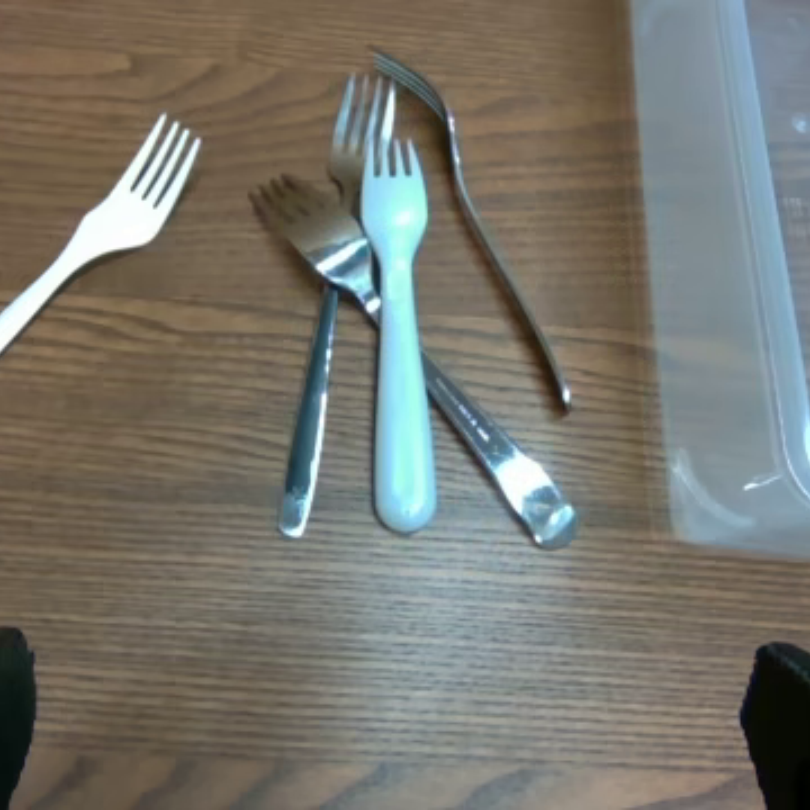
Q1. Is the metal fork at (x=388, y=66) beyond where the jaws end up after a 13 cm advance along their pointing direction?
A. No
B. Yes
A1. B.

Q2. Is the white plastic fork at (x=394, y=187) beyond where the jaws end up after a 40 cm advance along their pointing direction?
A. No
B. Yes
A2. A.

